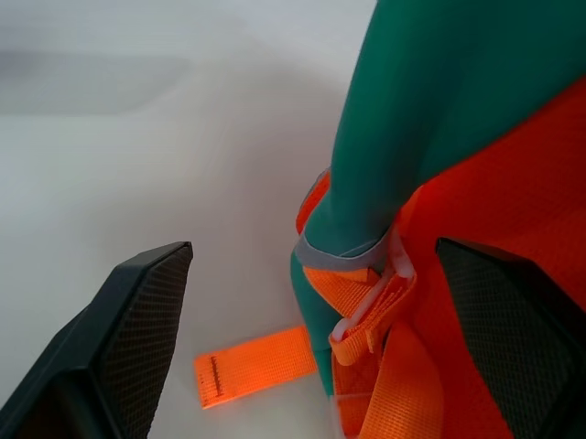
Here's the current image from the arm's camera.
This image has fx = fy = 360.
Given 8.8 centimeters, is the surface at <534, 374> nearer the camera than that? Yep.
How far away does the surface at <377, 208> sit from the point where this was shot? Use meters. 0.087 meters or so.
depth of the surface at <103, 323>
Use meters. Looks like 0.062 meters.
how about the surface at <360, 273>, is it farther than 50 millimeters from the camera Yep.
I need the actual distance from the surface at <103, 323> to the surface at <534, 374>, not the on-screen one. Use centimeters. Around 7.7 centimeters.
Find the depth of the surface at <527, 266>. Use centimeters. That's 7.4 centimeters.
